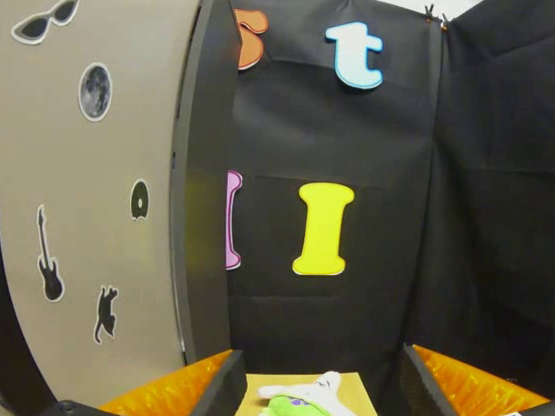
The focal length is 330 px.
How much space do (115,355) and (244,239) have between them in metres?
0.719

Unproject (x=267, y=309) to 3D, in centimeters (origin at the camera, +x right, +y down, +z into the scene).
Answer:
(-3.8, 36.5, 97.9)

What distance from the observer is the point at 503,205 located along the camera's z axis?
653 millimetres

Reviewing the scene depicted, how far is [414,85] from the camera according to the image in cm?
94.3

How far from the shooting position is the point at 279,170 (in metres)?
0.926

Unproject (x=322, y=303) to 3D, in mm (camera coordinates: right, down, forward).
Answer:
(142, 355, 1003)

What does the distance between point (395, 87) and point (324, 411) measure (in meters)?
1.051

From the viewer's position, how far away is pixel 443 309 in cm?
87.8

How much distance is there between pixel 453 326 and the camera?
2.665ft

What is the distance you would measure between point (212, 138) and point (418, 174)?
751 millimetres

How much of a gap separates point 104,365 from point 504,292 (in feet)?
2.650

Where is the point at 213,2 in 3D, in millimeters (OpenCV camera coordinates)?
(-101, -319, 356)

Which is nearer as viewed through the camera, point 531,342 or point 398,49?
point 531,342

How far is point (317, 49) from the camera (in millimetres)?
881

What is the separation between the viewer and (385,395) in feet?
3.539

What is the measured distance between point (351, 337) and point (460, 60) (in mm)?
1144

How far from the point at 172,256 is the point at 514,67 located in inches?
34.58

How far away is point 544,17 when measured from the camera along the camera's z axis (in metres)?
0.419

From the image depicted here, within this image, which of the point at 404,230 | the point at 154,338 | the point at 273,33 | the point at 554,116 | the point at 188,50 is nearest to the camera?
the point at 154,338

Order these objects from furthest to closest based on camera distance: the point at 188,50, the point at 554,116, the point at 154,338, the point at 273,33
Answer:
the point at 273,33 → the point at 554,116 → the point at 188,50 → the point at 154,338

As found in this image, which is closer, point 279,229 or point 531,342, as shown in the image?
point 531,342

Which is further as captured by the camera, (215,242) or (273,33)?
(273,33)

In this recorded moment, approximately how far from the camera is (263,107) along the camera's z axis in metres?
0.891
